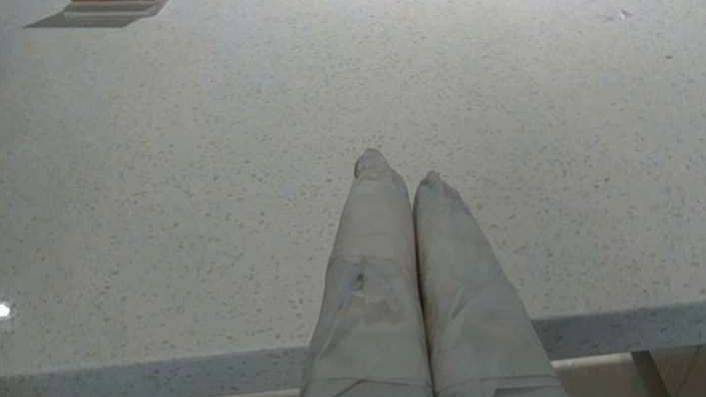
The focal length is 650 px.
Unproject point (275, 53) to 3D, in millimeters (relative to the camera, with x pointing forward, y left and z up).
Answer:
(561, 66, 122)

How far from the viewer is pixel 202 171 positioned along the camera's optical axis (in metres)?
0.454

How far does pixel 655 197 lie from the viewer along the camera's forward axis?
0.393 m

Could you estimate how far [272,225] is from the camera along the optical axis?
0.406 m

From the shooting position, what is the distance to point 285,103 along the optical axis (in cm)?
50.3

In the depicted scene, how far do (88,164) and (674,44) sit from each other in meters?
0.459

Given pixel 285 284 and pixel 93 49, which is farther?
pixel 93 49

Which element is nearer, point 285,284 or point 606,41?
point 285,284

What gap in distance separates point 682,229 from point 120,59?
47.4 cm

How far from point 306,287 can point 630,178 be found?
21.5 centimetres

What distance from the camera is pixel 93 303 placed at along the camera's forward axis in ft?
1.223

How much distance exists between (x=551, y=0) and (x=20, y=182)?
0.461m

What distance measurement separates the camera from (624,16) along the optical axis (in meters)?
0.552

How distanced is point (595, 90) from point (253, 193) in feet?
0.850

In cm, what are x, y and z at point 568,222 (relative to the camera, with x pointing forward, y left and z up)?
(38.2, -12.8, -1.5)

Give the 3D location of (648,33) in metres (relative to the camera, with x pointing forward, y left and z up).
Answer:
(0.530, -0.240, 0.133)

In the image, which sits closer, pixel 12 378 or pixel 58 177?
pixel 12 378

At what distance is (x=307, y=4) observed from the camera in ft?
2.018

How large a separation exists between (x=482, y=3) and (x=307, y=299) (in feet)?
1.159

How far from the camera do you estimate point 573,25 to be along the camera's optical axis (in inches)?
21.51

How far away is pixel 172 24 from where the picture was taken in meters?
0.628
